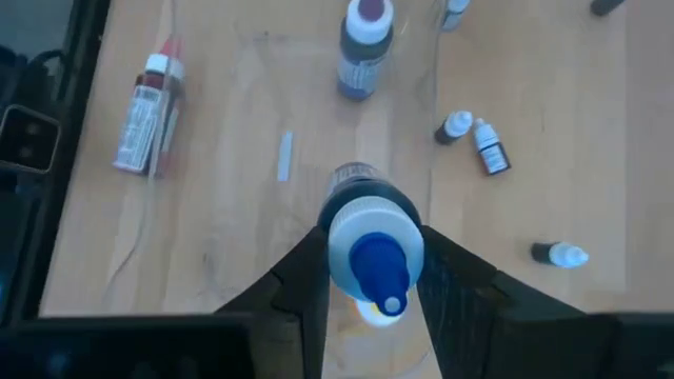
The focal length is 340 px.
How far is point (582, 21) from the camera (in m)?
0.314
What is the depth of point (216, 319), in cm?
3.5
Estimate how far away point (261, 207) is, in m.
0.284
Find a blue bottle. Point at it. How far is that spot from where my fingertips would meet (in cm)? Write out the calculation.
Where the fingertips would meet: at (370, 247), depth ≈ 10.9 cm
Blue bottle: at (369, 247), depth ≈ 8.7 cm
Ahead = object depth - fingertip depth = 8.7 - 10.9 = -2.2 cm
Right of the fingertips ≈ -0.2 cm
Down from the fingertips ≈ -0.4 cm
Distance = sqrt(ahead^2 + right^2 + down^2) = sqrt((-2.2)^2 + (-0.2)^2 + (-0.4)^2) = 2.2 cm
